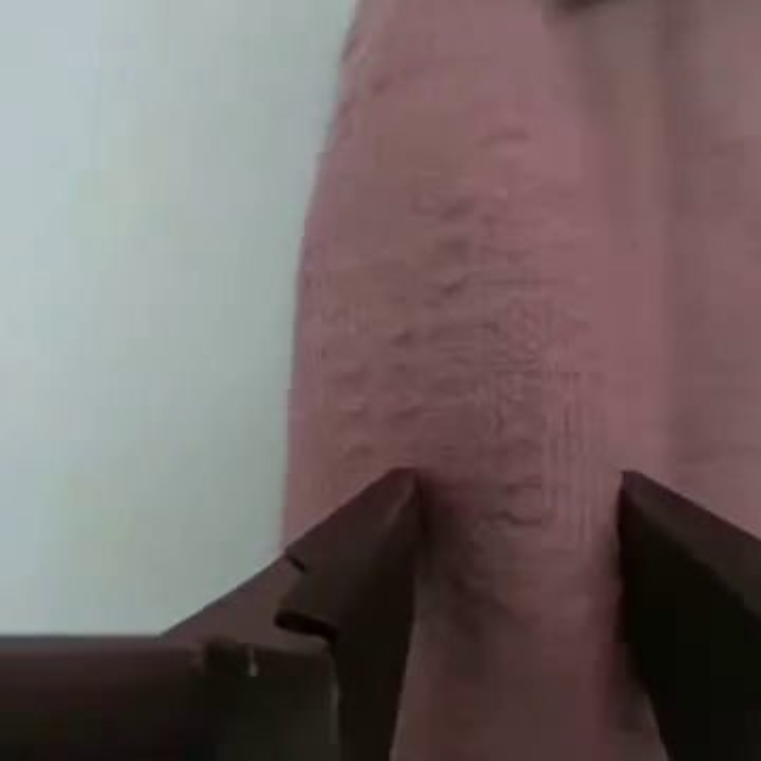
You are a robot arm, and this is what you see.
Question: how far up or down should you move the gripper, in its own frame, to line up on the cloth at (x=709, y=233) (cm)? Answer in a sentence.
Answer: The cloth at (x=709, y=233) is 3.2 cm up.

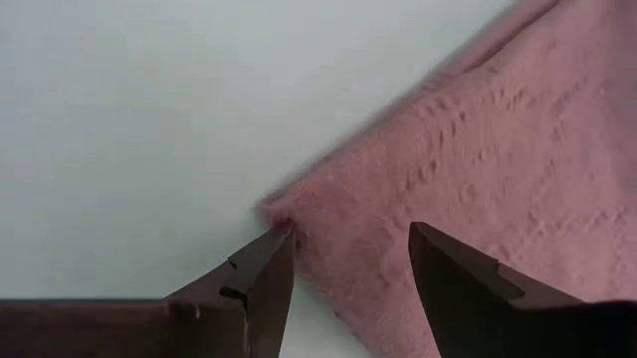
Question: how far up or down should you move the gripper, in its own frame, to line up on the cloth at (x=499, y=160) (cm)? Answer in a sentence.
Answer: The cloth at (x=499, y=160) is 1.5 cm up.

